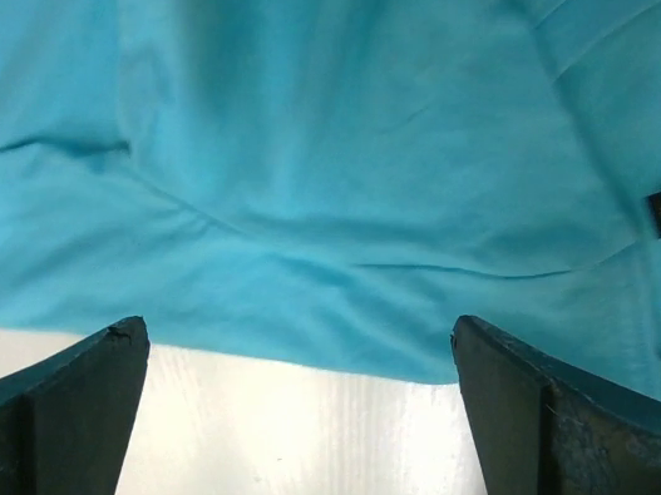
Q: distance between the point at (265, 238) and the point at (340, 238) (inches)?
It's about 1.4 inches.
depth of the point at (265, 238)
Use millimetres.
Looks like 242 millimetres.
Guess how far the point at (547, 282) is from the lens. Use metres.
Maybe 0.225 metres.
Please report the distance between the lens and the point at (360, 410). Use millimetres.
About 288 millimetres.
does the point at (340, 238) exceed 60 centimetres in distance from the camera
Nope.
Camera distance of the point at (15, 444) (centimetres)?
The point at (15, 444) sits about 7.9 centimetres away.
